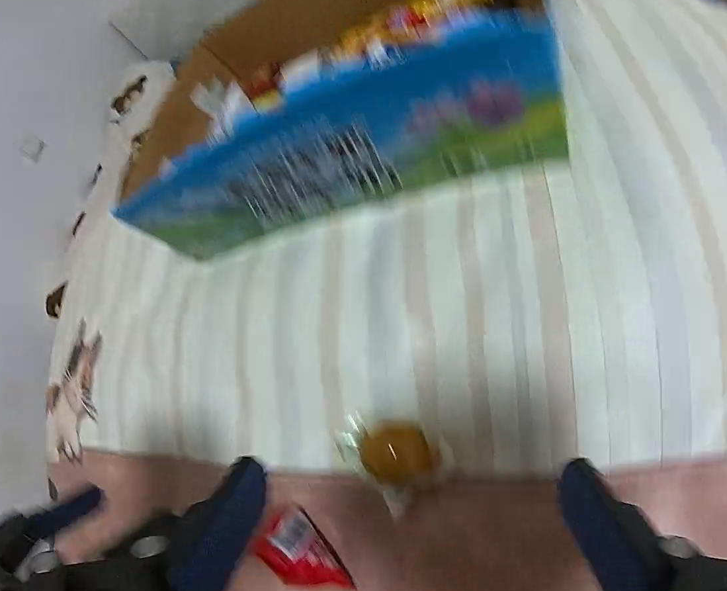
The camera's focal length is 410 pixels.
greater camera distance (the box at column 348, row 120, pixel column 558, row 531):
box at column 348, row 120
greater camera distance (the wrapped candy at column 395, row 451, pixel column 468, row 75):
wrapped candy at column 395, row 451
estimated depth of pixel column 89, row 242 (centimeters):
47.1
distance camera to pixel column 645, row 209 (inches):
6.9
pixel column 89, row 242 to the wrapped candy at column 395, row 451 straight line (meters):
0.503
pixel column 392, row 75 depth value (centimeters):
17.8
